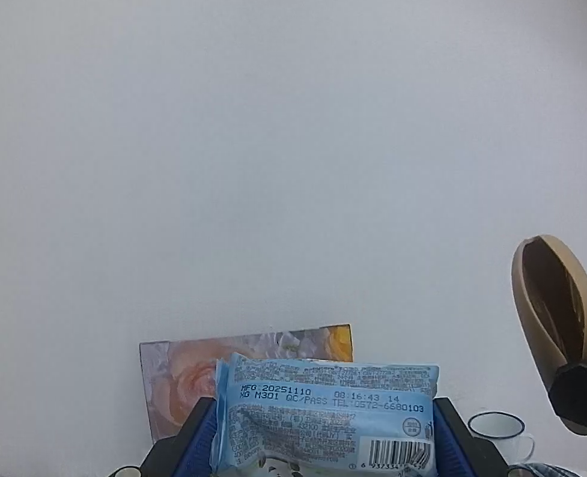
Work out how far the spot at pixel (370, 146) is from the camera's viewpoint. Tell me briefly.

Somewhere near 57 cm.

For the log: distance between the spot at pixel (476, 113) and the spot at pixel (370, 146)? Tell me briefly.

Somewhere around 27 cm.

Depth estimate for the spot at pixel (331, 54), please. Tell me briefly.

Close to 57 cm.

What's the distance to the spot at pixel (489, 344) from the camera position? Answer in a sentence.

That's 61 cm.

Work out how far the spot at pixel (399, 183) is from the camera's viewpoint. Tell me briefly.

58 cm, roughly.

The spot at pixel (476, 113) and the spot at pixel (382, 432): which of them is farther from the lens? Answer in a sentence.

It would be the spot at pixel (476, 113).

Depth estimate for the spot at pixel (351, 5), please. Answer in a sentence.

It's about 58 cm away.

